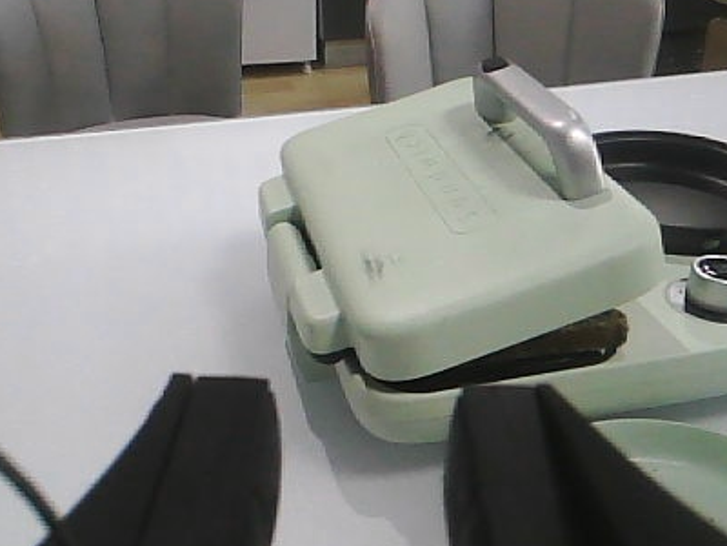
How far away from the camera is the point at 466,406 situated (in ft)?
0.352

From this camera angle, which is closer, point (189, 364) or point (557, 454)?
point (557, 454)

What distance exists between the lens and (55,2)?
1.611 m

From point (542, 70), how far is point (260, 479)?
145.0 cm

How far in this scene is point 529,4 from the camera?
143.7 centimetres

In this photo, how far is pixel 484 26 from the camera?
1451 mm

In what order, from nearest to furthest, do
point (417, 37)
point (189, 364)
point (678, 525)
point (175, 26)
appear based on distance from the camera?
point (678, 525) < point (189, 364) < point (417, 37) < point (175, 26)

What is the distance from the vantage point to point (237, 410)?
101 millimetres

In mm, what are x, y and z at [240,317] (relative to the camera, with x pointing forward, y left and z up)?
(612, 84, -30)

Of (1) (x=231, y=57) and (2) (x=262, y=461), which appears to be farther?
(1) (x=231, y=57)

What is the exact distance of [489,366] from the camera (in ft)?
1.512

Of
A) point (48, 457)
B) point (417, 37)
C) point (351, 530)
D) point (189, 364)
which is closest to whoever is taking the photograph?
point (351, 530)

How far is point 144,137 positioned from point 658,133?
0.495 m

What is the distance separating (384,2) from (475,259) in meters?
0.957

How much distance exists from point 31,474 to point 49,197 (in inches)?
13.79

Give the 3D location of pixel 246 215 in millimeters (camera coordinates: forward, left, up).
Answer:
(743, 98, 48)

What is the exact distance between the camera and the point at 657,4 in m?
1.361

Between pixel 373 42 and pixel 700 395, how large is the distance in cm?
94.0

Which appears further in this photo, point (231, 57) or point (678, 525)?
point (231, 57)

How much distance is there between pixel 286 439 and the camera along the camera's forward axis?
50.5 cm

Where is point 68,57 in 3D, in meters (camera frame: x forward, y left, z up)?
(1.652, 0.549, 0.401)

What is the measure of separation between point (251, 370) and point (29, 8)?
1.259m

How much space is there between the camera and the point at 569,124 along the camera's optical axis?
1.533 ft
